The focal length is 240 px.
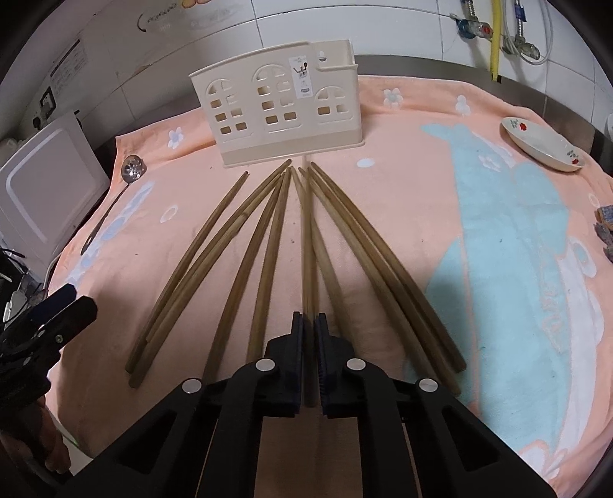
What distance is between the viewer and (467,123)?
29.8 cm

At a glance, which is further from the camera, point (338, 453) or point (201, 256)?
point (201, 256)

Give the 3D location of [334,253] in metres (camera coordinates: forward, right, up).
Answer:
(0.163, 0.020, 0.005)

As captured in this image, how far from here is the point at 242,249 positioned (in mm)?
182

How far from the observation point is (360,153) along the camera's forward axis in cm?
25.5

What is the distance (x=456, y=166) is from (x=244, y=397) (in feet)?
0.944

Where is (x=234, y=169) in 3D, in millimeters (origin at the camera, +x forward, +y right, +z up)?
(280, -93, 118)

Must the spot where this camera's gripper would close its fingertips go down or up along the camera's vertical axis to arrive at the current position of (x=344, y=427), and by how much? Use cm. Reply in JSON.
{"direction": "down", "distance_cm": 4.4}

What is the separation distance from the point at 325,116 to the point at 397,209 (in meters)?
0.147

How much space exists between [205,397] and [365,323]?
0.305 feet

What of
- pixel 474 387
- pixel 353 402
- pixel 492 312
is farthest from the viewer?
pixel 492 312

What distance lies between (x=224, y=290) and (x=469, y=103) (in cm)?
50.4

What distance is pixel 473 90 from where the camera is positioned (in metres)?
0.267

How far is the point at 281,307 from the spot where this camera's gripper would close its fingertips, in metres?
0.022

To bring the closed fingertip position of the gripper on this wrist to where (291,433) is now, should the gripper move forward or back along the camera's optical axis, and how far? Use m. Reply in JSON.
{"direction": "back", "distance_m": 0.035}

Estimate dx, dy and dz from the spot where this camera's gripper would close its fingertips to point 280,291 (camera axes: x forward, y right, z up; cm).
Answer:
(2.1, -1.8, 1.7)

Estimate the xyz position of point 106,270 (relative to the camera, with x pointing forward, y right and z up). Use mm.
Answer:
(205, -236, -12)

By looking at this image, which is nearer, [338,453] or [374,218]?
[338,453]

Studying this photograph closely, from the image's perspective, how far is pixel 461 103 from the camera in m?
0.295

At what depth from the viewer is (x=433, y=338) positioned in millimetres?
110

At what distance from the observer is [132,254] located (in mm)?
211

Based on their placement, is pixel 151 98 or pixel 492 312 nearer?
pixel 492 312

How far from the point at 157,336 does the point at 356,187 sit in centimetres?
21.1

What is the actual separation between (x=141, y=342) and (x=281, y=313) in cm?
11.1

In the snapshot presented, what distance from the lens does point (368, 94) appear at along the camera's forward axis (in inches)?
12.66

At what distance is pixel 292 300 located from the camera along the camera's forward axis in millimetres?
145

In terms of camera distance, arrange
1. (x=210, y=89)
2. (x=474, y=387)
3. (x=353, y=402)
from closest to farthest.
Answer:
(x=353, y=402) < (x=474, y=387) < (x=210, y=89)
